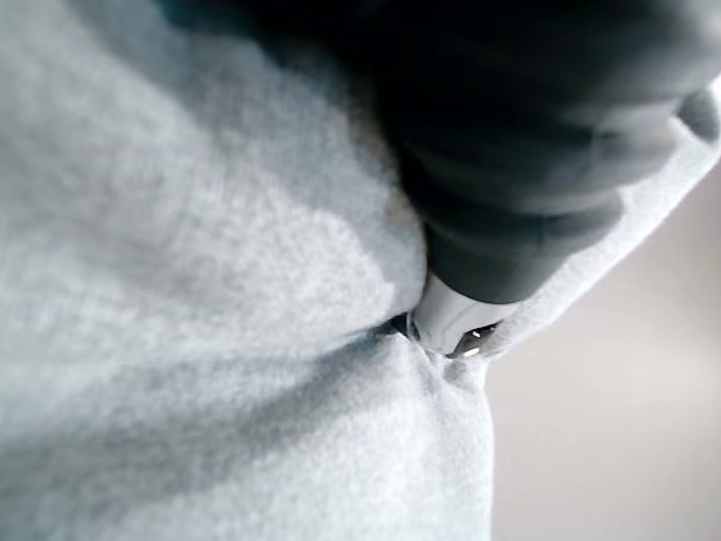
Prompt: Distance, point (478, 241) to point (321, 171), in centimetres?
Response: Roughly 3.1 cm in a straight line.

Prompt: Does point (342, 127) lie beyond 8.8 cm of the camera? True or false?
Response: False.

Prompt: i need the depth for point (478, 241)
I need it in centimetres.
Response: Somewhere near 6.3 cm.

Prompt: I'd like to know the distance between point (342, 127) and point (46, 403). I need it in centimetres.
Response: It comes to 6.5 cm.

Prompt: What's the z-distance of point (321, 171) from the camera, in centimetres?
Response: Roughly 6.3 cm from the viewpoint.

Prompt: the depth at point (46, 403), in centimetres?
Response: It's 5.5 cm away.

